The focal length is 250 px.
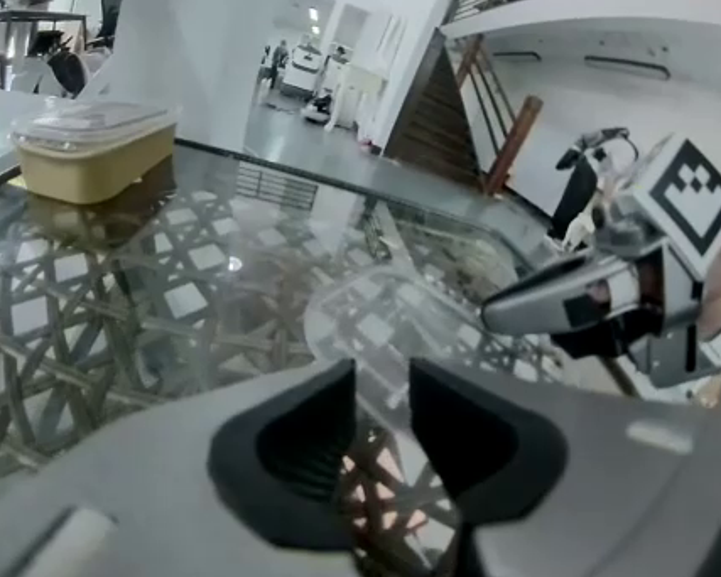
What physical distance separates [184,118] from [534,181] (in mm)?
4656

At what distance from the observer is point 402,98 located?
1907 mm

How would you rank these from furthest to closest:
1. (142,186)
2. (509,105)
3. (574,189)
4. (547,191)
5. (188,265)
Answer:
1. (547,191)
2. (509,105)
3. (574,189)
4. (142,186)
5. (188,265)

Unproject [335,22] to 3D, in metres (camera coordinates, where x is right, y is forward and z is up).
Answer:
(-0.591, 3.468, 5.429)

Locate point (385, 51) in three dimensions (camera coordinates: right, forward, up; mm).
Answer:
(296, 2227, 2843)

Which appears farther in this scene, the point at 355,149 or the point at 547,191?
the point at 547,191

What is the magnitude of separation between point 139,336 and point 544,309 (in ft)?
0.795

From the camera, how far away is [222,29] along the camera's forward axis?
8.79 inches

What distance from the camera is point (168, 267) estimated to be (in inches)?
5.93

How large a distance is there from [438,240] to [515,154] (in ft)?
10.709

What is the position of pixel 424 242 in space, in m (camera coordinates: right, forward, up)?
(0.079, 0.301, 0.056)

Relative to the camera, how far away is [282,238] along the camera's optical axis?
217 mm

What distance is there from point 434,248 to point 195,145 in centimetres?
34.0

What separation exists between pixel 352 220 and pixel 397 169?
83.42 inches

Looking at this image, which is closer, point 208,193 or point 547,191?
point 208,193

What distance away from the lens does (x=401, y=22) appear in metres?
1.909

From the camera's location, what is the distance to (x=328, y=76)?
11.454 ft

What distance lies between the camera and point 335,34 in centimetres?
369.6

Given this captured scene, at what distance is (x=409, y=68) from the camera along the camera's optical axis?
171.7cm

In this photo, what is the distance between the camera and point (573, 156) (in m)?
1.921

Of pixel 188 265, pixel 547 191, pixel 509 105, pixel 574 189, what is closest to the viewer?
pixel 188 265

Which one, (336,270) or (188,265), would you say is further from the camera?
(336,270)

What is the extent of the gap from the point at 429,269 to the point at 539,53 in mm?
5543
